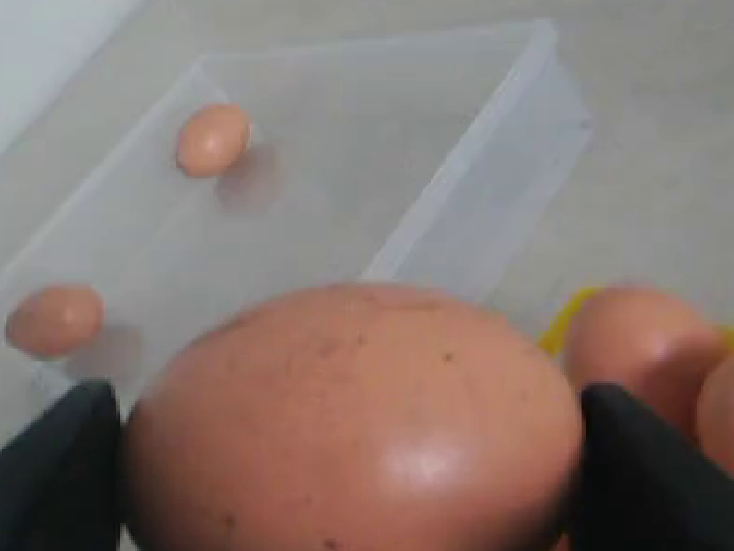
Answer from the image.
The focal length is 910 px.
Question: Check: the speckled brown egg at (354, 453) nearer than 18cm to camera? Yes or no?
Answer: yes

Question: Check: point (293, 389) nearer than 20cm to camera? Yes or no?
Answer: yes

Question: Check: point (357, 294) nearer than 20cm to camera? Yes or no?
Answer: yes

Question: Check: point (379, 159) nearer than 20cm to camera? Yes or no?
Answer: no

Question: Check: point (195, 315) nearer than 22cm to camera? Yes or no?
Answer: no

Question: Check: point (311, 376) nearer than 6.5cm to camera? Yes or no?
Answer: no

